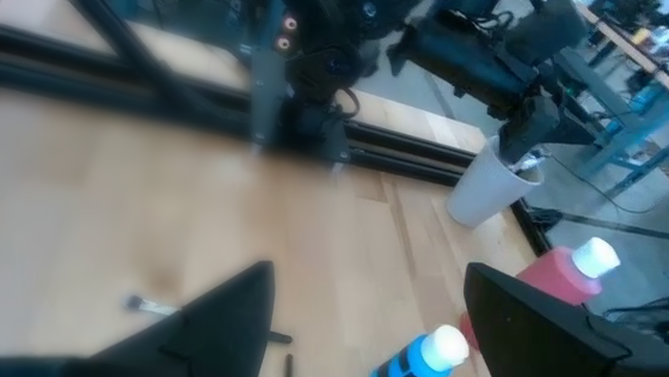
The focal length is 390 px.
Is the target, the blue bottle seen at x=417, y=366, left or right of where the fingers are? right
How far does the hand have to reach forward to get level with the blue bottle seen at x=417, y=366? 130 mm
